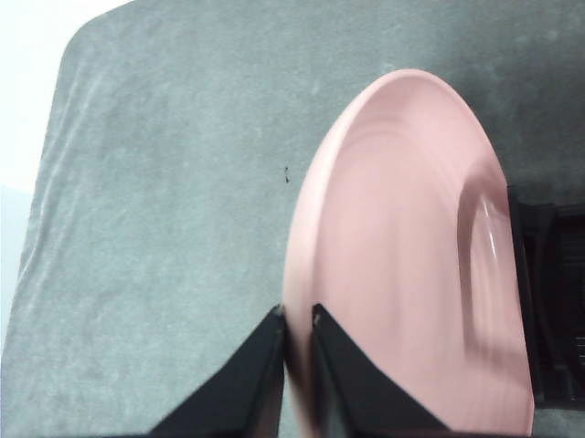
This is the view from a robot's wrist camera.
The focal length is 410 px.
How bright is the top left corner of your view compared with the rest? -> Much brighter, almost white.
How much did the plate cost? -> I can't tell the plate's price from a photo.
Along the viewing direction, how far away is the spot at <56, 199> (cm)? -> 51.1
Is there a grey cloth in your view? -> Yes, a grey cloth covers much of the view.
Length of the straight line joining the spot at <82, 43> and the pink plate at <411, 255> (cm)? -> 58.4
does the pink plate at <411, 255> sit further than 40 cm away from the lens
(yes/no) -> No
